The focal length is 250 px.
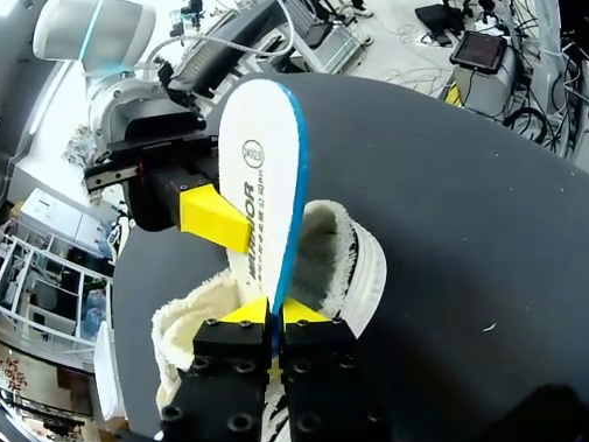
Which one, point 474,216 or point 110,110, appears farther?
point 110,110

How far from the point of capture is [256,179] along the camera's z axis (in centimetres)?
10.0

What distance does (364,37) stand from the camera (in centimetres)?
147.7

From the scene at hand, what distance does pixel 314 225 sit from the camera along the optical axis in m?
0.139

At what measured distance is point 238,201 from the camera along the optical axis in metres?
0.117

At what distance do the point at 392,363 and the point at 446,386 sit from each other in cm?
4.2

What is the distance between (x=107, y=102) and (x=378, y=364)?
326mm

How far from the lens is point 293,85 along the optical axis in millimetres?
335

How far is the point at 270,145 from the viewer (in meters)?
0.090

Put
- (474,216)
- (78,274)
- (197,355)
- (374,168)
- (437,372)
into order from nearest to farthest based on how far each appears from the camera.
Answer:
(197,355)
(437,372)
(474,216)
(374,168)
(78,274)

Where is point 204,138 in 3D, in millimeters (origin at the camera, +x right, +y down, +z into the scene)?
(-67, -62, 169)

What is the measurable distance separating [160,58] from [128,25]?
12.217 ft

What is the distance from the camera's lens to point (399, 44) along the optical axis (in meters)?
1.315

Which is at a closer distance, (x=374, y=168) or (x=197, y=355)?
(x=197, y=355)

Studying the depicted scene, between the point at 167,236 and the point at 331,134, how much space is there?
32.8cm

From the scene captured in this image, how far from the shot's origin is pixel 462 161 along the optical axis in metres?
0.150

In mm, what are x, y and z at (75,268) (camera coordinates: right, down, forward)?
(-2954, 711, 2317)

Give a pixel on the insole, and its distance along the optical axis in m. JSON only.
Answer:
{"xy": [264, 184], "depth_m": 0.097}
